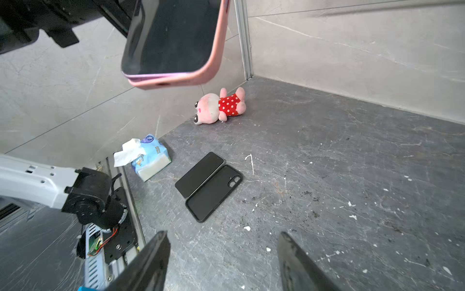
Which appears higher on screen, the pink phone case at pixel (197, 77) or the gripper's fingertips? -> the pink phone case at pixel (197, 77)
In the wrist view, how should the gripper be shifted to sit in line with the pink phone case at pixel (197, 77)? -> left 1.7 cm and up 7.9 cm
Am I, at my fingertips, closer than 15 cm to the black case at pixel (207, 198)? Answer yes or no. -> no
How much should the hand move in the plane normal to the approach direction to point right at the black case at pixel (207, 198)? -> left 4.4 cm and down 20.1 cm
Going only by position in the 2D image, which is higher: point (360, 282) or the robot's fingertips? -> the robot's fingertips
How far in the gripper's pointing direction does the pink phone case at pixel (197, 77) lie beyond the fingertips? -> 4.0 cm
